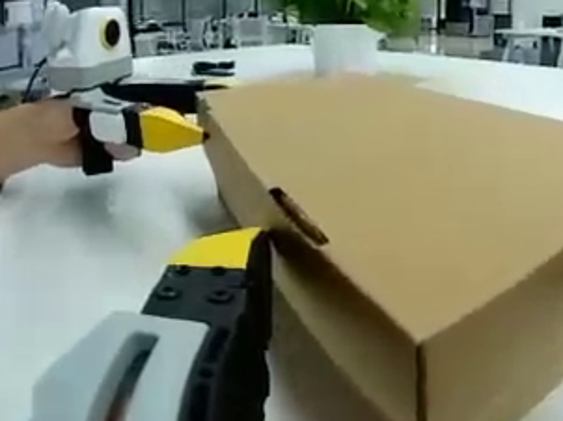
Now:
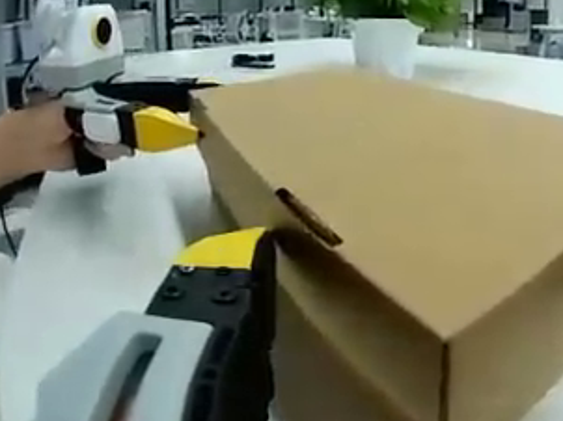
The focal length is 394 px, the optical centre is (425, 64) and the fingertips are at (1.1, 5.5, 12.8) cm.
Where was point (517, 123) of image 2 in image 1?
[508, 126]
